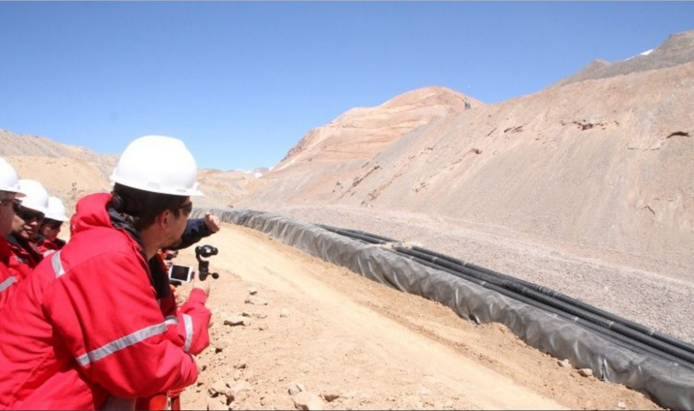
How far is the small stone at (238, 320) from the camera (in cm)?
523.8
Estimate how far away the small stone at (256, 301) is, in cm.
607.8
